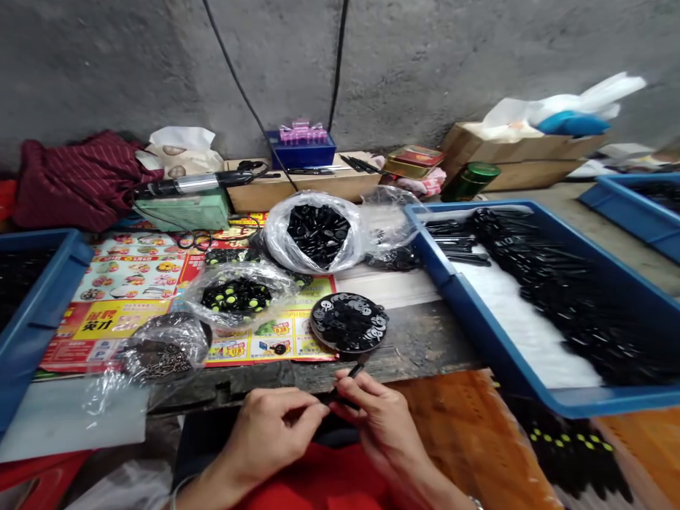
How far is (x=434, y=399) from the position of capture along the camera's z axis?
0.64 m

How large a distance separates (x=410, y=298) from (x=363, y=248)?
0.14 meters

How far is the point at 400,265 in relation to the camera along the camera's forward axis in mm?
465

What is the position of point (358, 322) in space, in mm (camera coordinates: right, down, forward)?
(26, 136, 363)

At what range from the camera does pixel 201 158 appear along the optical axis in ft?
1.39

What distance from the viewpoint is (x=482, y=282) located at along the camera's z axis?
0.48 meters

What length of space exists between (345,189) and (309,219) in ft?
0.61

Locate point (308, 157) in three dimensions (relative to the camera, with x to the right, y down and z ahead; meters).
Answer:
(-0.069, -0.282, 0.491)

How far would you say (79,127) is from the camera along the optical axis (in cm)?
35.8

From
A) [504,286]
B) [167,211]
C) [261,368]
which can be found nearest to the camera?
[261,368]

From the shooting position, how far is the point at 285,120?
0.47 metres

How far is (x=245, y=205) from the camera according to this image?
0.49 m

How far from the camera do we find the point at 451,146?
1.977 ft

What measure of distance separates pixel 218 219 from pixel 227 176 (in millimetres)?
113

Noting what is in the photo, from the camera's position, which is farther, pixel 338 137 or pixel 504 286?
pixel 338 137

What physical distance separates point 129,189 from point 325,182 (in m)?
0.38

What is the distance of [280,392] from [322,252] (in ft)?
0.85

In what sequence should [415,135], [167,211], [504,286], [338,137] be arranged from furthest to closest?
[415,135]
[338,137]
[504,286]
[167,211]

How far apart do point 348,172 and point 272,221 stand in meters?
0.26

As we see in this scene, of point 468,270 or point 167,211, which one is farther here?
point 468,270

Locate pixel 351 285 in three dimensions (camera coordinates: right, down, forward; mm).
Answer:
(19, 75, 435)

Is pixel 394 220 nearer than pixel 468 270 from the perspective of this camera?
Yes

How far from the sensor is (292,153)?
48.1 cm
